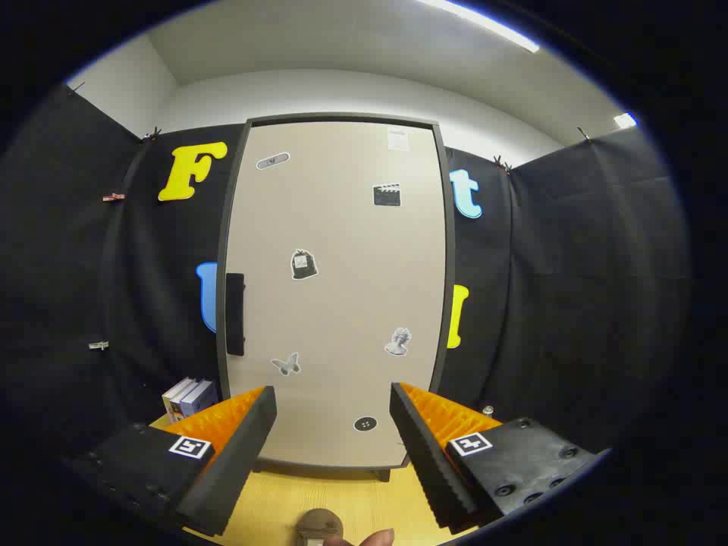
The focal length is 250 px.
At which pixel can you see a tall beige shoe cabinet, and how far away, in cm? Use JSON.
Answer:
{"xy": [334, 296], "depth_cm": 36.8}

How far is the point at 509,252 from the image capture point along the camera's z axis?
42.96 inches

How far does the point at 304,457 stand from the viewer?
0.362 metres

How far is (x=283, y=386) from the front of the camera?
360 mm

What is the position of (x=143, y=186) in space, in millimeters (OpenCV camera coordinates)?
(-918, -448, 685)

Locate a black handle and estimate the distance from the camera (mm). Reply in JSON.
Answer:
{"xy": [235, 315], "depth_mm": 357}

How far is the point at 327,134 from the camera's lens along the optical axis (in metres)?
0.381

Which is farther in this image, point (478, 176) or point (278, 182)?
point (478, 176)

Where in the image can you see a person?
(379,538)

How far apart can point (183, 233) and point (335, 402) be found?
85.7 cm

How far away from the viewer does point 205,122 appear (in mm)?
795

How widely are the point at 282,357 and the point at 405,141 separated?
477 mm

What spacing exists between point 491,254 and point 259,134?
106.5 cm

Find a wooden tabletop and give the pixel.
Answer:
(290, 497)

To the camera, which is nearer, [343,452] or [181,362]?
[343,452]

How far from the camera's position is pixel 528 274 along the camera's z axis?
3.175 feet

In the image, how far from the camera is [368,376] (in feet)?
1.202

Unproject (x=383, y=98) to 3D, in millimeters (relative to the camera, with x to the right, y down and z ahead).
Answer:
(148, -1100, 1045)

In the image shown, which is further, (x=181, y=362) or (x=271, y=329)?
(x=181, y=362)

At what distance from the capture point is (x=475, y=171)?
1082mm

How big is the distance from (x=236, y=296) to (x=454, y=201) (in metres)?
0.996
